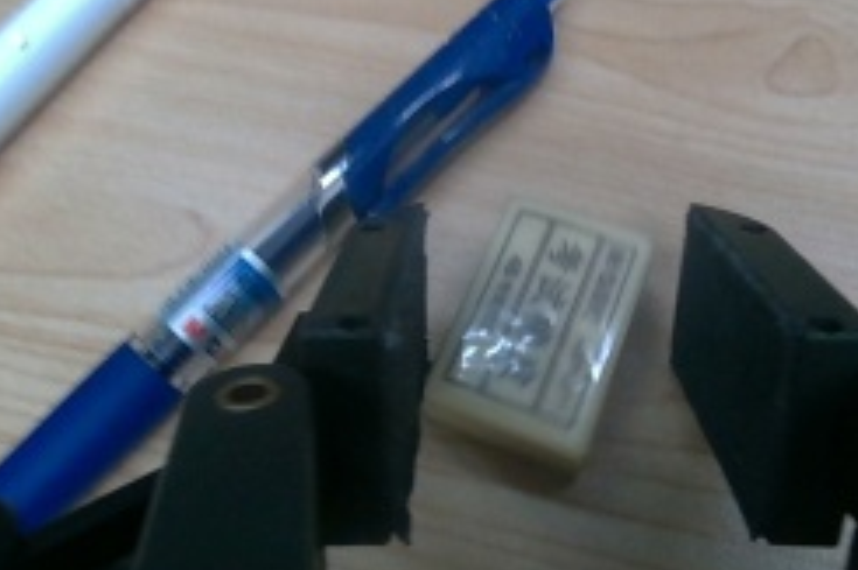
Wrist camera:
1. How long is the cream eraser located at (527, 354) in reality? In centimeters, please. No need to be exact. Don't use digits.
three centimetres
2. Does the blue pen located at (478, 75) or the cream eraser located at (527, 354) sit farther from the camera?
the blue pen
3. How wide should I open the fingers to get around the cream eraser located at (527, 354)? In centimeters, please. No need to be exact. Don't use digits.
two centimetres
